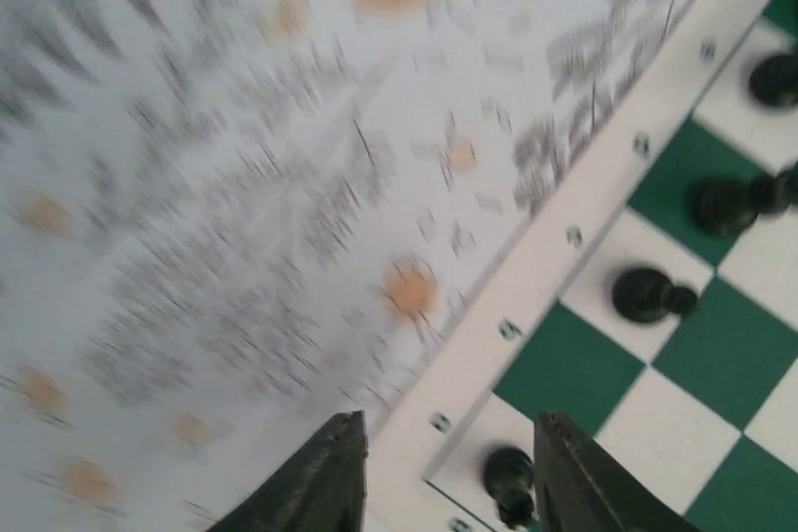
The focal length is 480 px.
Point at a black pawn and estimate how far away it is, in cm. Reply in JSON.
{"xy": [647, 298], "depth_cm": 14.0}
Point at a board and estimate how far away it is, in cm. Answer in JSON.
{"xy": [743, 399], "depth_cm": 15.4}
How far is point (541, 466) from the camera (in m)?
0.092
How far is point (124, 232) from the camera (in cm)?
16.6
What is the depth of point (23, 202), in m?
0.168
